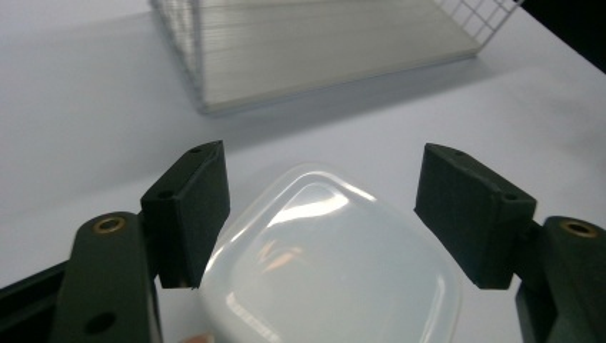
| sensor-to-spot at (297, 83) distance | 31 cm |
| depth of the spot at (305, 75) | 31 cm |
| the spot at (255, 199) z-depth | 24 cm |
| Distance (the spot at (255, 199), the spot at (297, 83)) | 13 cm |
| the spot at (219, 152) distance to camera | 10 cm |
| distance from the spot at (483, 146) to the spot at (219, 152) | 33 cm |
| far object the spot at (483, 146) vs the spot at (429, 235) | The spot at (483, 146) |
